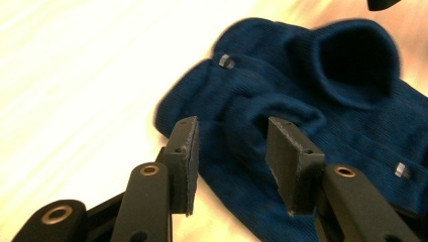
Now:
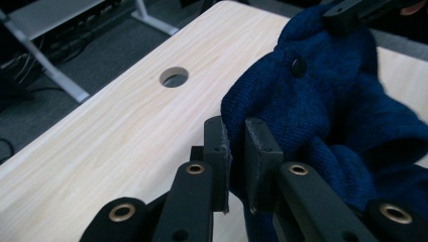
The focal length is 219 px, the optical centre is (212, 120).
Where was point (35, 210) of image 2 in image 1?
out of view
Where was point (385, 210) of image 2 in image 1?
on the gripper
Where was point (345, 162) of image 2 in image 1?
moved
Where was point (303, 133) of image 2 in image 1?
moved
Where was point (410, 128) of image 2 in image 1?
moved
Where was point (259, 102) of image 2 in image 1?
moved
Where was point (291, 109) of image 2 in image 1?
moved
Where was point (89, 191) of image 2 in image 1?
out of view
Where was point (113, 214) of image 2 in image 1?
on the gripper
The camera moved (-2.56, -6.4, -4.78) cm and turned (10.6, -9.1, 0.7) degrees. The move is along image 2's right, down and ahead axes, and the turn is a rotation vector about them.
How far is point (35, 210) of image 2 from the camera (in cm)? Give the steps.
Same point in image 1: out of view, so can't triangulate
Depth ≈ 26.2 cm
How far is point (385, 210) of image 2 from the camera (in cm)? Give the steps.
Same point in image 1: it moves with the camera, so can't triangulate
Depth ≈ 5.5 cm
